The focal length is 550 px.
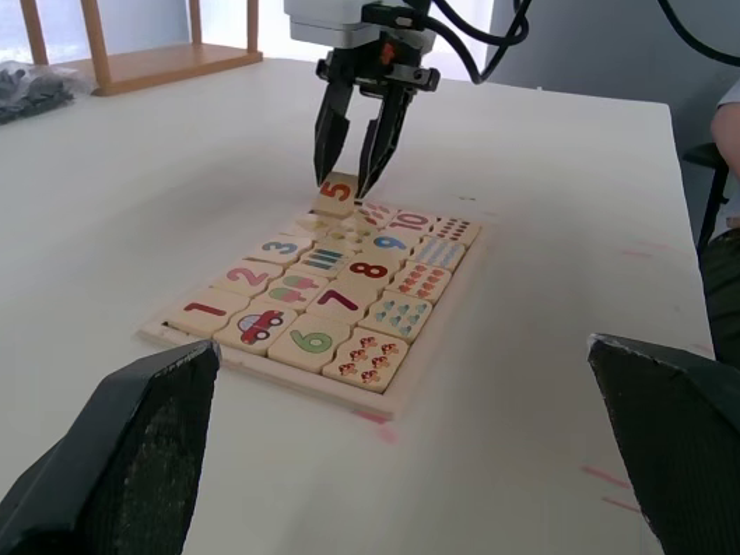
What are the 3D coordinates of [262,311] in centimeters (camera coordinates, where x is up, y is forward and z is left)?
(-1.6, 27.1, 5.3)

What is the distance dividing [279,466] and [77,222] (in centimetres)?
25.1

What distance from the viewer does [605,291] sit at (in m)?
0.31

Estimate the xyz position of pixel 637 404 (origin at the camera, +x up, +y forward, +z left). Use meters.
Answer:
(-0.020, 0.087, -0.042)

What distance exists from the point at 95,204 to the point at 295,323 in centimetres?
21.2

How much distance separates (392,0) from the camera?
31.3cm

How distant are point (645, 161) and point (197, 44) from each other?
73.5 centimetres

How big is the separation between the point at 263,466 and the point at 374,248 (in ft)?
0.56

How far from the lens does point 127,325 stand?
260 millimetres

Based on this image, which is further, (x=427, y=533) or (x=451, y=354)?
(x=451, y=354)

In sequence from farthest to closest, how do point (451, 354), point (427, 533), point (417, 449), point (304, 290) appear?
1. point (304, 290)
2. point (451, 354)
3. point (417, 449)
4. point (427, 533)

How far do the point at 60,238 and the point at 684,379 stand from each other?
35.2 cm

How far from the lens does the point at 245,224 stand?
365mm

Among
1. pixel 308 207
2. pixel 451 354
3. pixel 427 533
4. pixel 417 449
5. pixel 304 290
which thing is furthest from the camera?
pixel 308 207

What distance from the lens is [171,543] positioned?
7.6cm

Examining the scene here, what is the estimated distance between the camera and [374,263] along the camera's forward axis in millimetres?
319

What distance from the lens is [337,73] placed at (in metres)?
0.36

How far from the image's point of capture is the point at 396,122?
375 mm

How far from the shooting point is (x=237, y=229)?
14.08 inches

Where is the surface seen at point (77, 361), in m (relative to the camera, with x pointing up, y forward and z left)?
(-0.037, 0.235, 0.128)

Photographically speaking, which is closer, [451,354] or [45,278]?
[451,354]

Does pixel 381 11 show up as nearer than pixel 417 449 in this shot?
No

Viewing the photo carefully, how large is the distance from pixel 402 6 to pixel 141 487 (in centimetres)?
31.4
